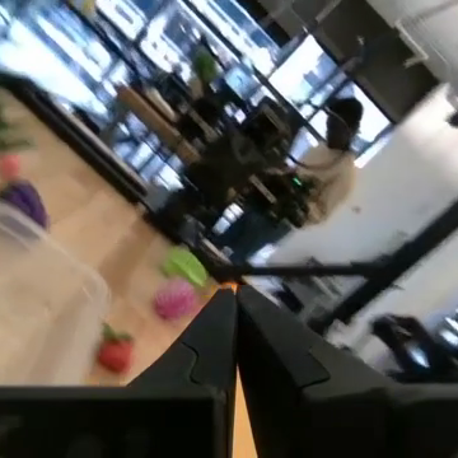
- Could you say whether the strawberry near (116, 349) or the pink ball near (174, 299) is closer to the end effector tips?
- the strawberry
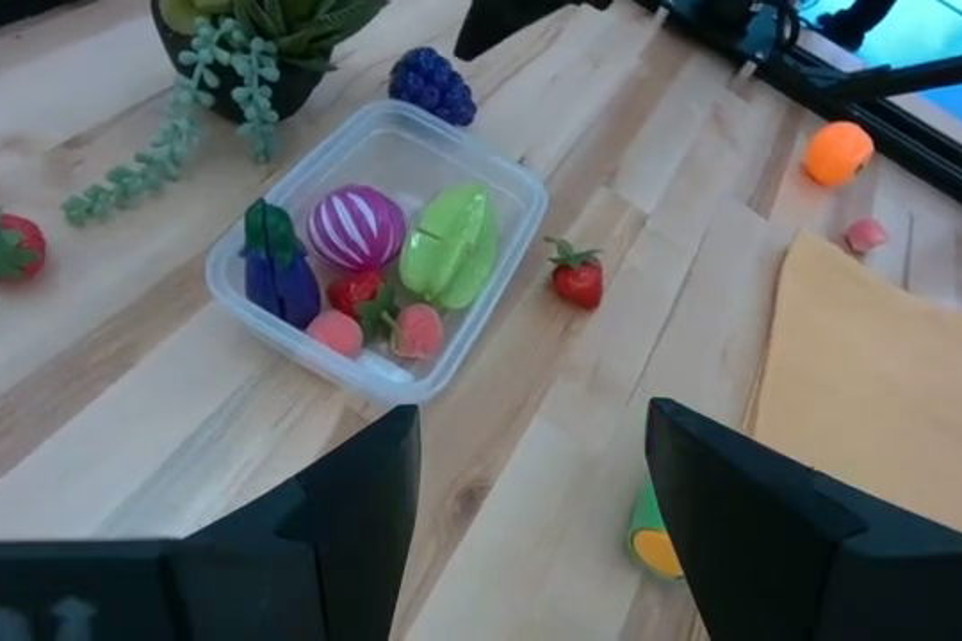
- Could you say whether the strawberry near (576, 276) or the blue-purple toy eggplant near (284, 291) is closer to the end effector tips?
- the blue-purple toy eggplant
